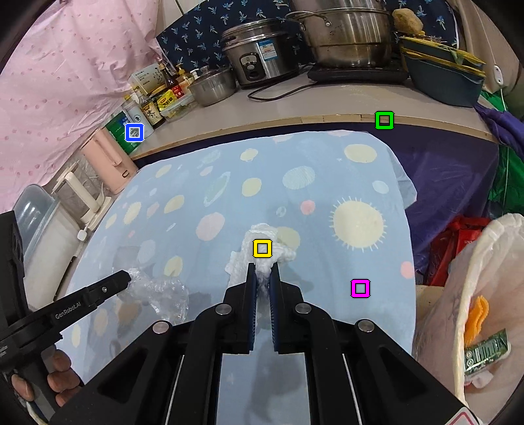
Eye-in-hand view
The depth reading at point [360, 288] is 166mm.
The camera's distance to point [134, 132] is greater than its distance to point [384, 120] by 400mm.
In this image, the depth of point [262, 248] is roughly 131mm.
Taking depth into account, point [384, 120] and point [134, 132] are 886mm apart.
